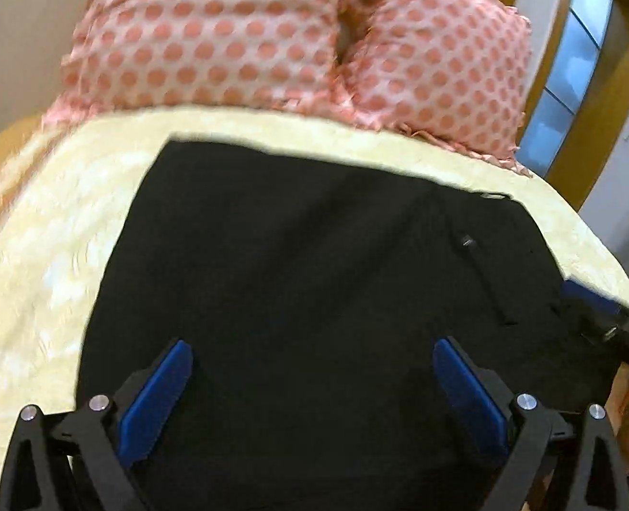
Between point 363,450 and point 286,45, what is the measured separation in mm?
460

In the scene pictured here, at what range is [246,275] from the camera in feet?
0.45

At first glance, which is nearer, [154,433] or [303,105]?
[154,433]

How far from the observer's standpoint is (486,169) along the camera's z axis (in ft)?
1.47

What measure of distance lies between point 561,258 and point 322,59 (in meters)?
0.45

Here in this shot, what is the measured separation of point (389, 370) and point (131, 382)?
0.335 ft

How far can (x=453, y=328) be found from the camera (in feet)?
0.46

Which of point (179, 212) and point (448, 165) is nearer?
point (179, 212)

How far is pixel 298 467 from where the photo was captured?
0.09m

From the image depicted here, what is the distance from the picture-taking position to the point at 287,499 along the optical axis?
76 millimetres

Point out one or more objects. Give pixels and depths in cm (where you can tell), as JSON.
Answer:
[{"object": "yellow bedspread", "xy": [28, 282]}, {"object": "black pants", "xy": [315, 258], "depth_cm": 15.0}]

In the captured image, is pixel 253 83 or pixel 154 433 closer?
pixel 154 433

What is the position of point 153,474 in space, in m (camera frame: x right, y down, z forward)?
(-0.058, 0.078, 0.071)

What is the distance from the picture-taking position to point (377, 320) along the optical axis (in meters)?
0.14

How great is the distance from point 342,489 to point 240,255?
0.375 ft

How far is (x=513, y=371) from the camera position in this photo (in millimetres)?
122

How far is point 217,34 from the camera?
305mm

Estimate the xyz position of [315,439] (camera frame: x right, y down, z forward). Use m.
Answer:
(0.001, 0.069, 0.095)
